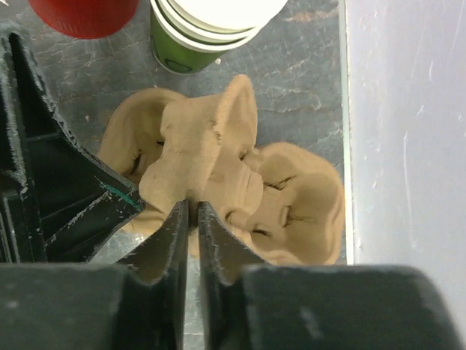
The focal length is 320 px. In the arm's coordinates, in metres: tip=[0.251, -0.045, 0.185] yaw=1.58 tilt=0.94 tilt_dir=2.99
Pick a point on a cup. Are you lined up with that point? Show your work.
Cup: pixel (86, 14)
Going straight down, the gripper lands at: (192, 207)
Offset right in the image ~ -0.062 m
Offset up in the image ~ 0.149 m
Image right, in the arm's axes = (cos(yaw), sin(yaw)) = (cos(1.58), sin(1.58)) = (-0.009, 1.000)
Image up, in the arm's axes = (-sin(yaw), cos(yaw)) = (-1.000, -0.009)
Move = offset right * image right + offset up * image up = -0.062 * (-0.009, 1.000) + 0.149 * (-1.000, -0.009) = (-0.148, -0.063) m
Target = tip + move = (0.251, -0.045) + (-0.148, -0.063) = (0.103, -0.108) m
Distance to move = sqrt((-0.148)**2 + (-0.063)**2) = 0.161 m
Lined up (within 0.02 m)? 0.161 >= 0.02, so no
